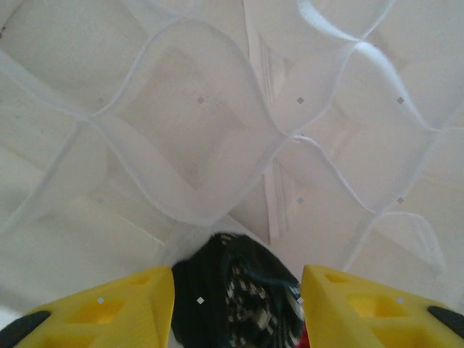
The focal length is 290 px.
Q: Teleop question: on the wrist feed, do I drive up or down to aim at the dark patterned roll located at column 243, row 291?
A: Down.
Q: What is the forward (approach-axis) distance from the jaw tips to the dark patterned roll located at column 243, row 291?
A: 38mm.
